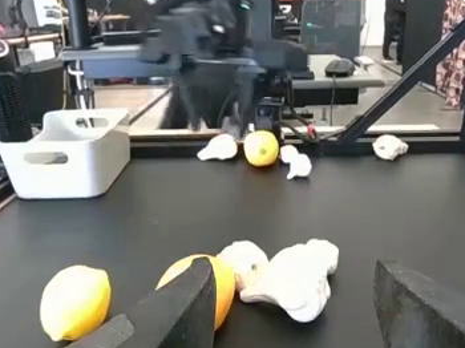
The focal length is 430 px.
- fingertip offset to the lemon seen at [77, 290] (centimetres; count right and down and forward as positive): [-15, 12, 19]
